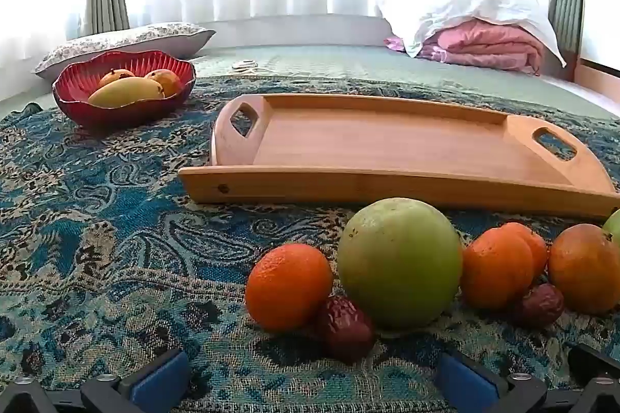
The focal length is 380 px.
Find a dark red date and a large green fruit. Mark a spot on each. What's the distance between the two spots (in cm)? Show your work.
Dark red date: pixel (345, 328), depth ≈ 14.7 cm
Large green fruit: pixel (399, 263), depth ≈ 15.3 cm
Difference across the image ≈ 3.4 cm
Depth difference = 15.3 - 14.7 = 0.6 cm
Total distance = √(difference across the image² + depth difference²) = √(3.4² + 0.6²) = 3.5 cm
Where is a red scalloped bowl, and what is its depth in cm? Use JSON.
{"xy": [121, 116], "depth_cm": 41.9}
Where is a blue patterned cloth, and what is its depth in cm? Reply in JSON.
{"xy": [62, 247], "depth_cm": 20.4}
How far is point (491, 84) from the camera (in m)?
0.87
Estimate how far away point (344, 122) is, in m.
0.40
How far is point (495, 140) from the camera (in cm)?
38.9
